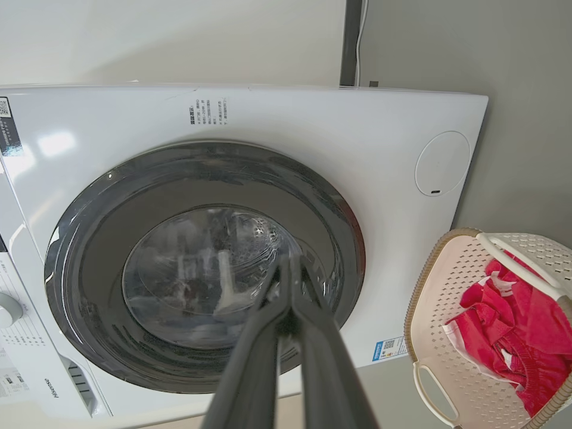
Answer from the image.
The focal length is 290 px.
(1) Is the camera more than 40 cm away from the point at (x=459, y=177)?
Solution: Yes
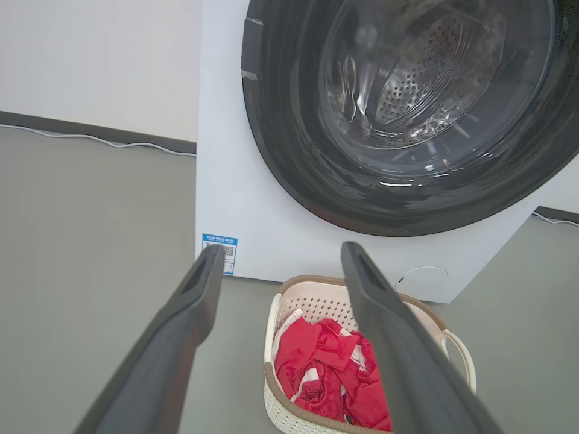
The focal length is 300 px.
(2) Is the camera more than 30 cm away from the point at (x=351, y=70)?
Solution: Yes
